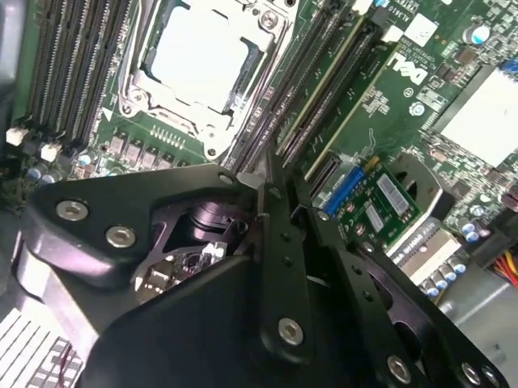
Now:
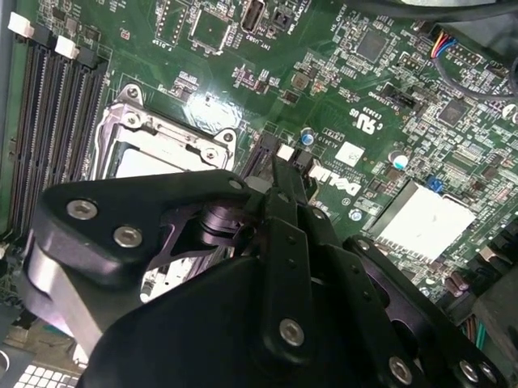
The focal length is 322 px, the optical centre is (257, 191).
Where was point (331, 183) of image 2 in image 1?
[395, 68]
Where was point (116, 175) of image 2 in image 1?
[160, 43]
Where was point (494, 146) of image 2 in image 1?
out of view
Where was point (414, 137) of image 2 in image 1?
[496, 10]
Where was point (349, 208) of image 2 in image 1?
[410, 101]
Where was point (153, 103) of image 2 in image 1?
out of view
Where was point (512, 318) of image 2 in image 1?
out of view
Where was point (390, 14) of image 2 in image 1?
out of view
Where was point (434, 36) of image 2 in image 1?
out of view
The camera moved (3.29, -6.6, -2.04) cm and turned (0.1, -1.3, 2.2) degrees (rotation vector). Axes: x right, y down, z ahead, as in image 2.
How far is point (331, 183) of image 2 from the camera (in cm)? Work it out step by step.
Match in image 1: (395, 68)
Lens distortion: small
Corrected for the turn = (395, 68) rotated by (-0.1, 1.3, -2.2) degrees = (399, 62)
Disparity in y = 62 - 183 = -121 px
Pixels from centre = 62 - 191 = -129 px
Depth = (focal length · move down - pixels from centre · move ahead) / disparity = (322 · (-6.6) - (-129) · (-2.04)) / (-121) = (-2125.2 - 263.16) / (-121) = -2388.36 / (-121) = 19.7 cm
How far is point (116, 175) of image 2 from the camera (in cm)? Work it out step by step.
Match in image 1: (160, 43)
Lens distortion: small
Corrected for the turn = (160, 43) rotated by (-0.1, 1.3, -2.2) degrees = (162, 48)
Disparity in y = 48 - 175 = -127 px
Pixels from centre = 48 - 191 = -143 px
Depth = (focal length · move down - pixels from centre · move ahead) / disparity = (322 · (-6.6) - (-143) · (-2.04)) / (-127) = (-2125.2 - 291.72) / (-127) = -2416.92 / (-127) = 19.0 cm
